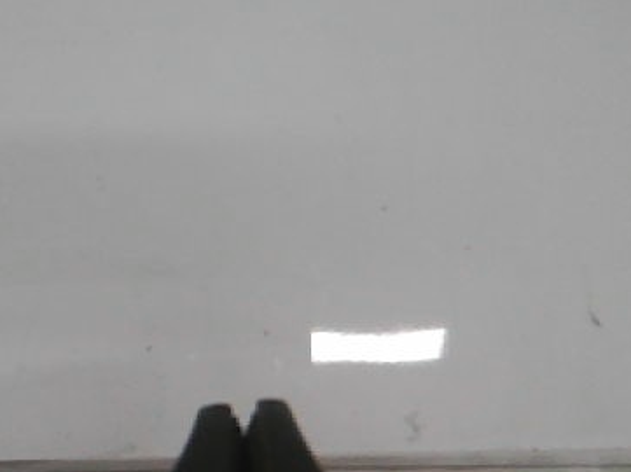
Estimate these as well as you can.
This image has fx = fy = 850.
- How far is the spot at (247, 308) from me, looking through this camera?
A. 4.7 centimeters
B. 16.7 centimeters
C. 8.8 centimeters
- B. 16.7 centimeters
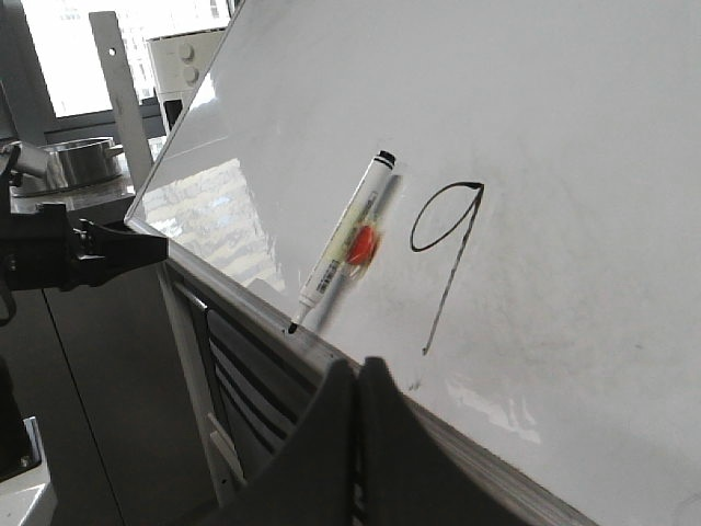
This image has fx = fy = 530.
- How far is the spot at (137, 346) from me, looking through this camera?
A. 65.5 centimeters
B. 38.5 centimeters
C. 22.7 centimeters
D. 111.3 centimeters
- D. 111.3 centimeters
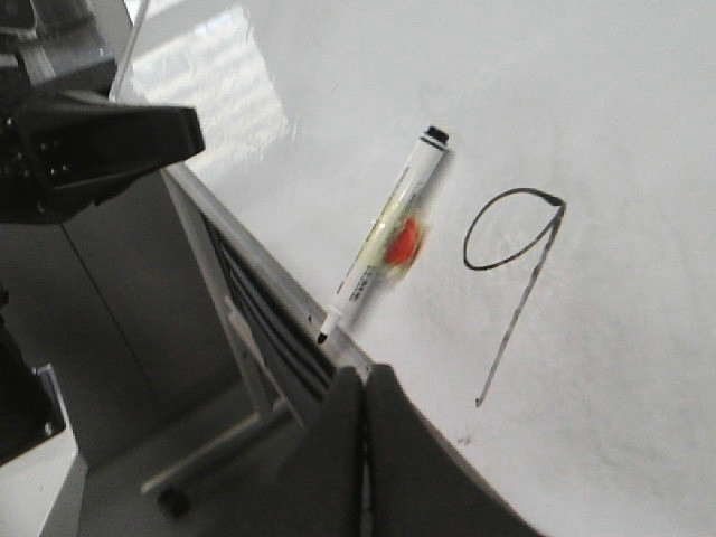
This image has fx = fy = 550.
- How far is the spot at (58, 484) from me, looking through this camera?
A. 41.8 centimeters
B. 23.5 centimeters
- A. 41.8 centimeters
